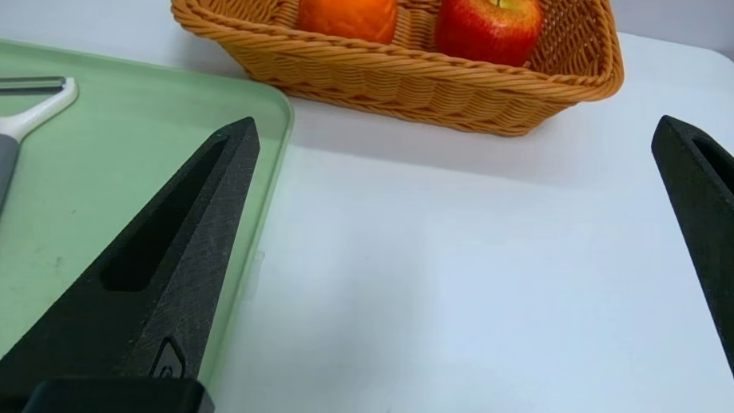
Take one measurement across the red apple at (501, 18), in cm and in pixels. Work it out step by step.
Real size ≈ 7.3 cm
Edges: (440, 9), (540, 25)
Size in the image = √((540 - 440)² + (25 - 9)²) = 101 px
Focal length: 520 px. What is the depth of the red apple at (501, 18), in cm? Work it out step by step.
Distance from the camera = focal length · real size / size in the image = 520 · 7.3 / 101 = 37.6 cm
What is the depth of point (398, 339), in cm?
29.5
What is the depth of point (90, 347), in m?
0.064
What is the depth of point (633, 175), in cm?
39.9
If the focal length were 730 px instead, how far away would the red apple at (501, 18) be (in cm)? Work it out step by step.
Distance from the camera = focal length · real size / size in the image = 730 · 7.3 / 101 = 52.8 cm
